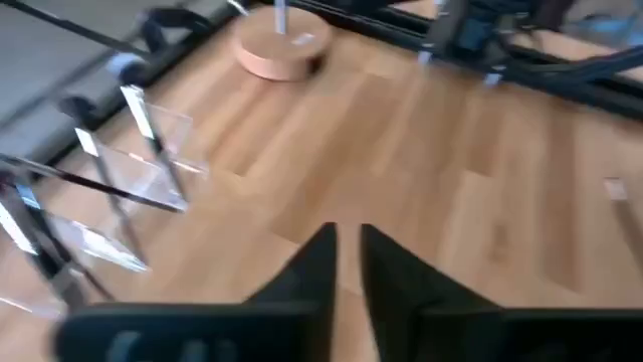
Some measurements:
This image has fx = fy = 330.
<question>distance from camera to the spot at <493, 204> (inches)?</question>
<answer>The depth is 14.3 in.</answer>
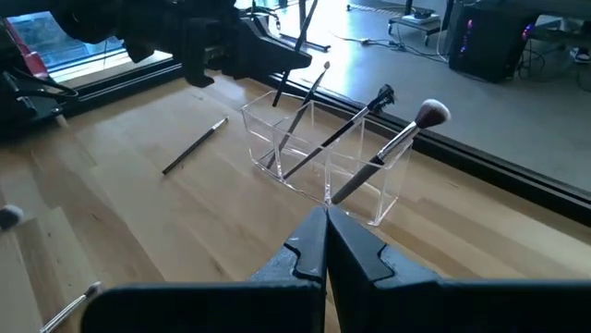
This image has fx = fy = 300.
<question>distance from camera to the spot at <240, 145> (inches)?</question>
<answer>The depth is 16.7 in.</answer>
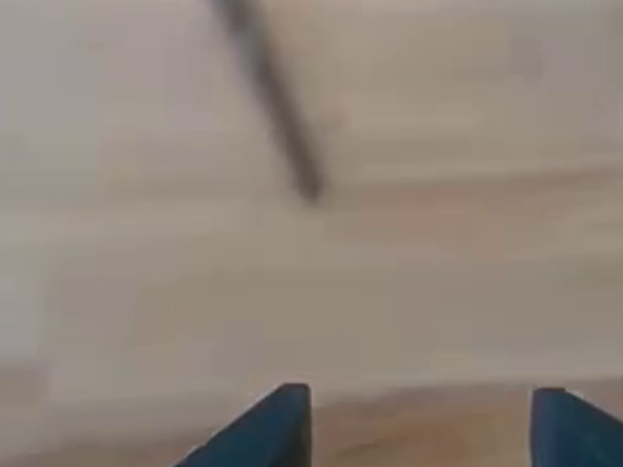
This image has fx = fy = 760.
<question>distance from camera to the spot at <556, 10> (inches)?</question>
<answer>The depth is 10.5 in.</answer>
